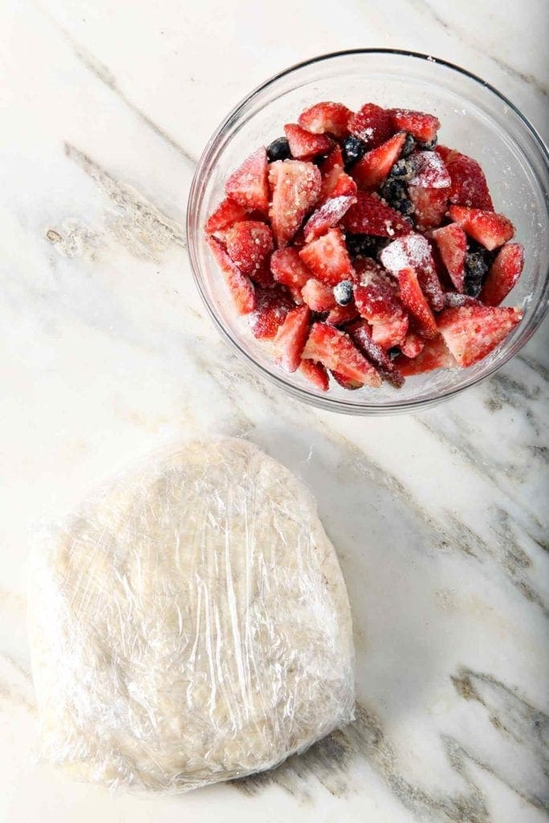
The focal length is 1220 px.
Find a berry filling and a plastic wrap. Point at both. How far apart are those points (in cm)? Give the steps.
Berry filling: at (366, 249), depth: about 56.9 cm
Plastic wrap: at (190, 624), depth: about 60.3 cm
Difference in the image plane: about 20.0 cm
Depth difference = 60.3 - 56.9 = 3.4 cm
Straight-line distance = sqrt(difference in the image plane^2 + depth difference^2) = sqrt(20.0^2 + 3.4^2) = 20.3 cm
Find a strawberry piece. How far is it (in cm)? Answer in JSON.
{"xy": [380, 304], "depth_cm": 55.3}
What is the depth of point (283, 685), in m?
0.607
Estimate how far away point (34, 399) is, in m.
0.665
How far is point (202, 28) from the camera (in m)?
0.649
